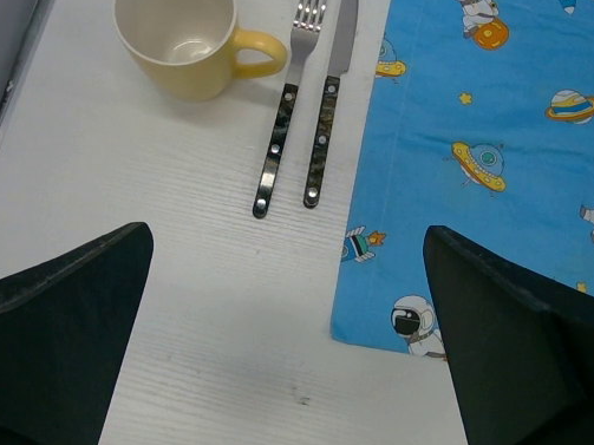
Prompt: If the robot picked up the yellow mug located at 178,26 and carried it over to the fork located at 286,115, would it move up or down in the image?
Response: down

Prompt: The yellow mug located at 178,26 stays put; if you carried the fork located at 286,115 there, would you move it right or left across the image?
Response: left

